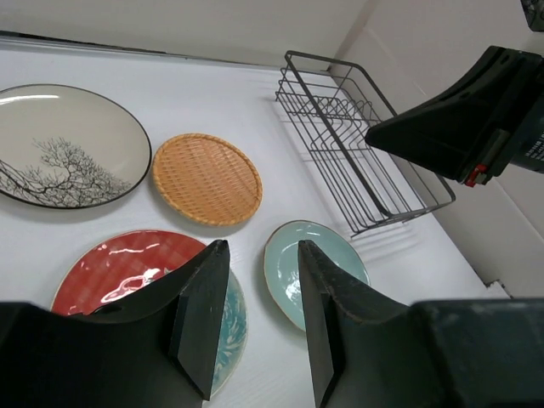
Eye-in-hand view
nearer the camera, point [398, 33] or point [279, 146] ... point [279, 146]
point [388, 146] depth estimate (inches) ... 11
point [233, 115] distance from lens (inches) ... 26
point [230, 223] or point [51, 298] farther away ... point [230, 223]
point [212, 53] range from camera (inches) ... 30
